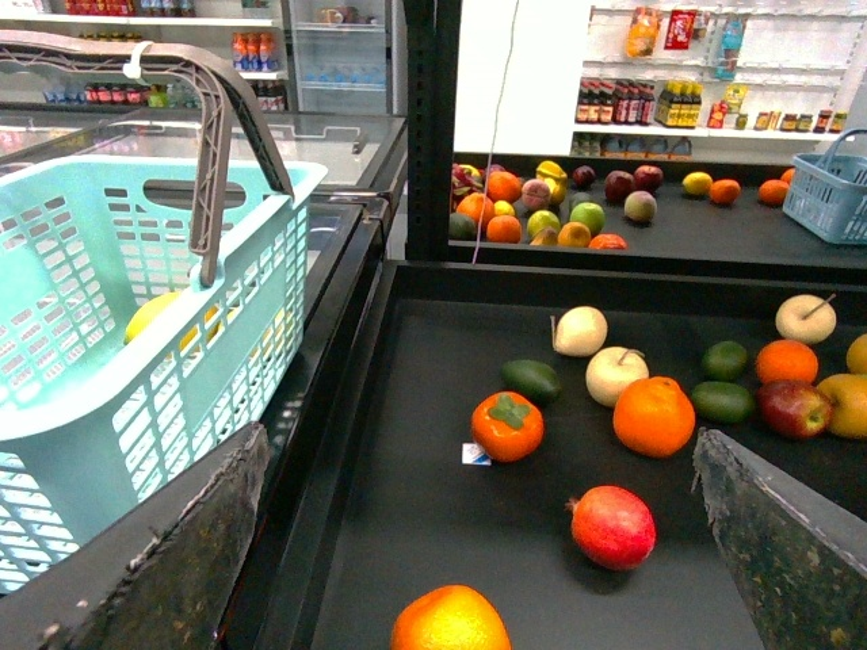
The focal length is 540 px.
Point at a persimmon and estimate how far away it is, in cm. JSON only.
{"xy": [505, 425], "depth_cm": 63.5}
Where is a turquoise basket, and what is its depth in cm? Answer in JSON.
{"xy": [121, 310], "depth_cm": 57.6}
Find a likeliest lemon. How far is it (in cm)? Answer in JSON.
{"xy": [695, 182], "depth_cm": 163.1}
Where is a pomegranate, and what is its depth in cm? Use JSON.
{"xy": [612, 527], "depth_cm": 51.0}
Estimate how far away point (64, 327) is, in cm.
50.5
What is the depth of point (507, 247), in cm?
106.4
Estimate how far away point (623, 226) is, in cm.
139.3
